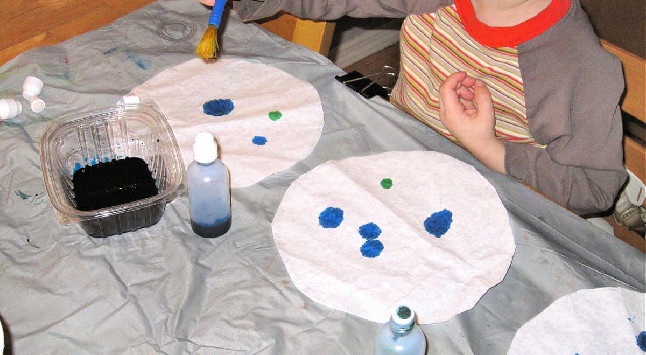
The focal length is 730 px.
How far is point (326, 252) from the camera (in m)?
0.697
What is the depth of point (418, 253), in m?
0.698
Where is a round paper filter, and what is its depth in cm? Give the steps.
Location: (393, 235)
Edges: (271, 227), (513, 242)
Apparent span = √((513 - 271)² + (242 - 227)²) = 242 px
Physical span ≈ 23.7 cm
Depth = focal length · physical span / apparent span = 730 · 23.7 / 242 = 71.5 cm
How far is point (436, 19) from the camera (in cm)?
87.7
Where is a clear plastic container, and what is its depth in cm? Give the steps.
Location: (110, 146)
Edges: (42, 168), (181, 159)
Apparent span = √((181 - 42)² + (168 - 159)²) = 139 px
Physical span ≈ 14.3 cm
Depth = focal length · physical span / apparent span = 730 · 14.3 / 139 = 75.1 cm
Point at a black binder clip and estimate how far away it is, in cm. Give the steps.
Location: (367, 83)
Edges: (334, 77), (396, 75)
Apparent span = √((396 - 334)² + (77 - 75)²) = 62 px
Physical span ≈ 7.3 cm
Depth = focal length · physical span / apparent span = 730 · 7.3 / 62 = 86.0 cm
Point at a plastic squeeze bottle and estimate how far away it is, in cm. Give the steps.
Location: (208, 189)
Edges: (204, 132), (212, 236)
Apparent span = √((212 - 204)² + (236 - 132)²) = 104 px
Physical span ≈ 10.0 cm
Depth = focal length · physical span / apparent span = 730 · 10.0 / 104 = 70.2 cm
